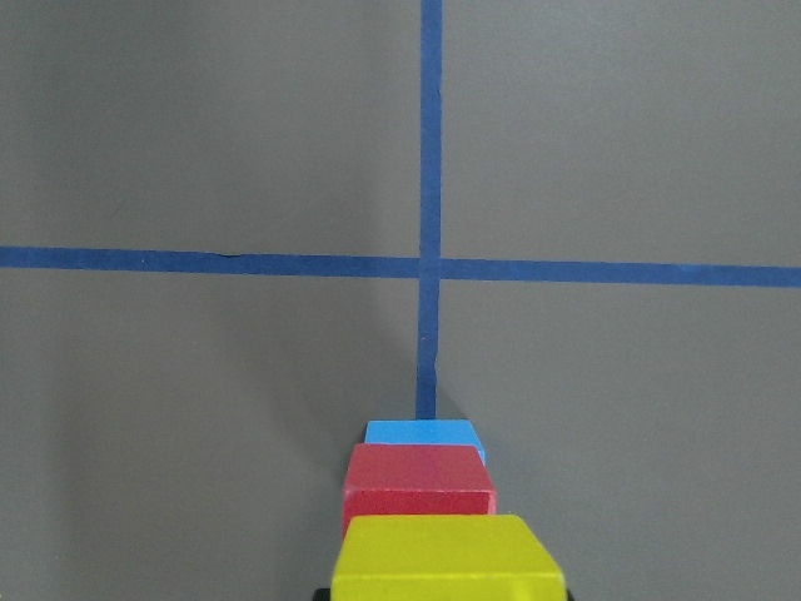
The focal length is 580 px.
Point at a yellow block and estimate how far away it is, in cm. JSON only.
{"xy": [396, 557], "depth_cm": 14.3}
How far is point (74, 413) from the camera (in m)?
0.280
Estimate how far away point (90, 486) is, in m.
0.282
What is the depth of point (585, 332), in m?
0.283
